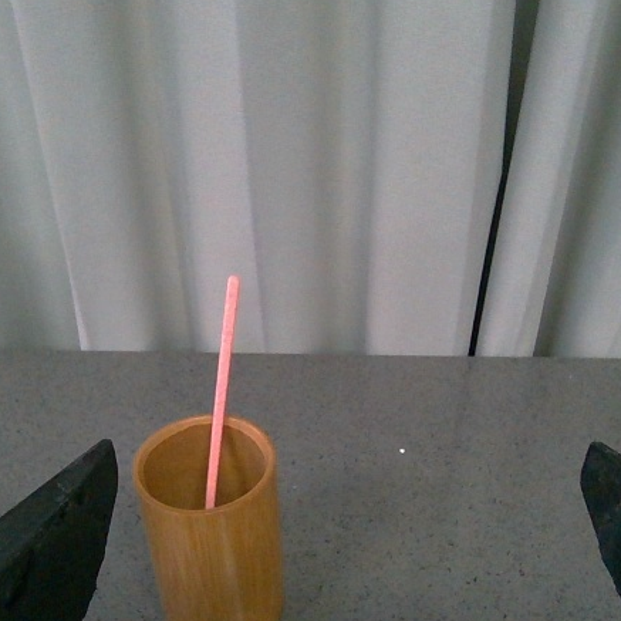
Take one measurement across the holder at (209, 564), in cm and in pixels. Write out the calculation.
Physical size ~ 7.5 cm
Opposite edges: (146, 541), (279, 533)
Size in pixels = sqrt((279 - 146)**2 + (541 - 533)**2) = 133 px
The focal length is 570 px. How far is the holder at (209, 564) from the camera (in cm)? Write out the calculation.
Depth = focal length * physical size / size in pixels = 570 * 7.5 / 133 = 32.1 cm
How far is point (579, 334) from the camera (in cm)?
65.3
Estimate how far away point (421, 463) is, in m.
0.500
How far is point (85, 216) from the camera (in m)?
0.580
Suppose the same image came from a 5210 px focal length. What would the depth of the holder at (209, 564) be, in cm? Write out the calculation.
Depth = focal length * physical size / size in pixels = 5210 * 7.5 / 133 = 293.8 cm
